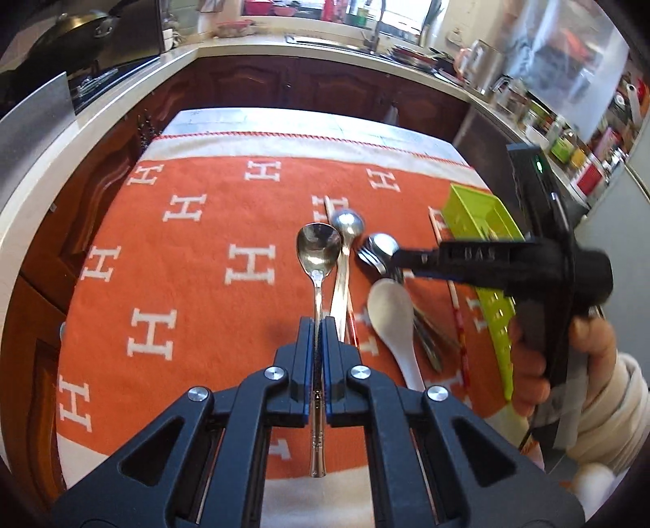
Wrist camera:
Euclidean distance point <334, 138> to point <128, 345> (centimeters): 42.2
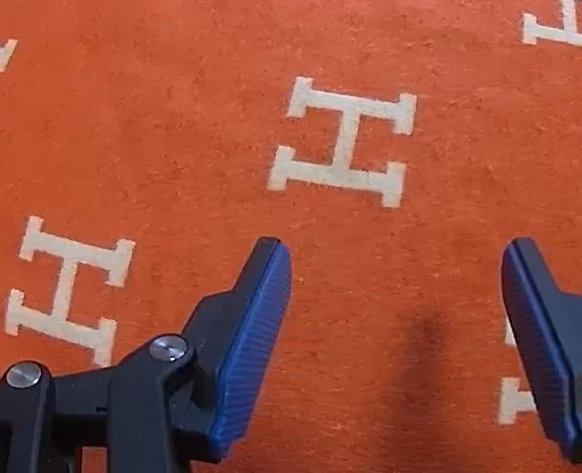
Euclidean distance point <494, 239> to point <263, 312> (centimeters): 9.8
